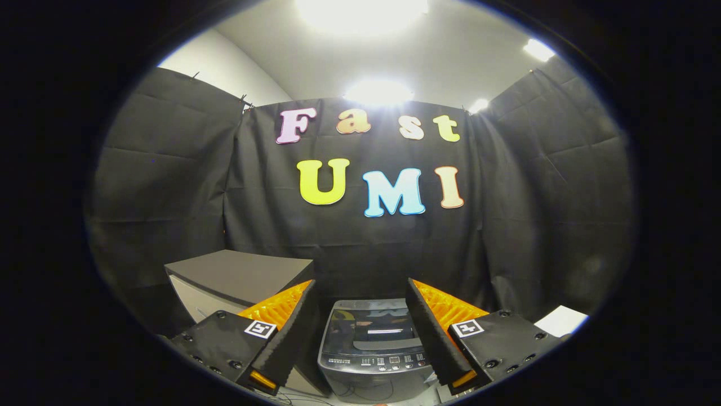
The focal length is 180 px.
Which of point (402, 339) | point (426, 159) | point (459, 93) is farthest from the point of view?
point (459, 93)

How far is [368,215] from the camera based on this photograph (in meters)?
1.038

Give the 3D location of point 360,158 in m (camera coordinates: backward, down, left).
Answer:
(-1.080, -0.365, 0.031)

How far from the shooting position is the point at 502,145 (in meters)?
0.817

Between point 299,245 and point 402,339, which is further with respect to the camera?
point 299,245

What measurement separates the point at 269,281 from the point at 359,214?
740mm

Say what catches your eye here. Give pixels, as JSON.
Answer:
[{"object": "grey top-loading washing machine", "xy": [373, 349]}]

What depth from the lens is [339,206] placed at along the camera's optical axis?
1.052m

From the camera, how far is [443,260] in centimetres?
100.8

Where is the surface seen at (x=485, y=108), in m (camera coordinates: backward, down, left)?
(-0.909, -0.837, -0.854)

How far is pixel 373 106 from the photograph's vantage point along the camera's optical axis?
1.123 m

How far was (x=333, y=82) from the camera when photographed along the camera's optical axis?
2016 millimetres

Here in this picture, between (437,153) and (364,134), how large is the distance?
489 mm

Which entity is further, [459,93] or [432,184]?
[459,93]

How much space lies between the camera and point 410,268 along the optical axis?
100.5 cm

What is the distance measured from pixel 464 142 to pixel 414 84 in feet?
5.961

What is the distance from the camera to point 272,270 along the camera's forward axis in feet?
1.347

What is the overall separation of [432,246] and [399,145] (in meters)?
0.735
